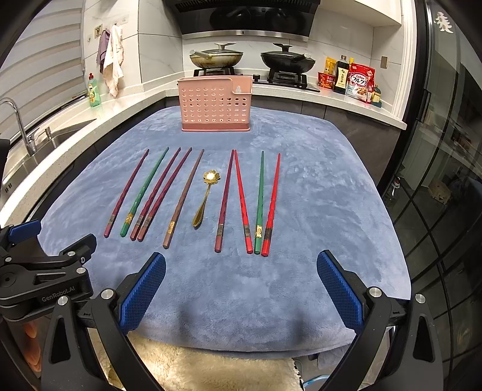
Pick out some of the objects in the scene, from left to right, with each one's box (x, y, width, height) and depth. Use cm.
- green chopstick: [120, 147, 49, 90], 22.7 cm
- red chopstick: [130, 148, 51, 93], 22.0 cm
- red chopstick: [137, 147, 55, 95], 22.5 cm
- brown wooden chopstick: [163, 149, 41, 100], 21.5 cm
- pink plastic basket: [178, 75, 74, 56], 41.0 cm
- gold spoon: [192, 170, 28, 59], 30.2 cm
- red chopstick: [214, 150, 20, 103], 22.5 cm
- red chopstick: [234, 149, 19, 105], 21.8 cm
- green chopstick: [254, 151, 10, 103], 22.8 cm
- red chopstick: [261, 153, 20, 104], 21.6 cm
- black wok: [261, 43, 54, 31], 75.5 cm
- dark sauce bottle: [333, 55, 16, 39], 78.6 cm
- red food bag: [346, 63, 29, 40], 81.0 cm

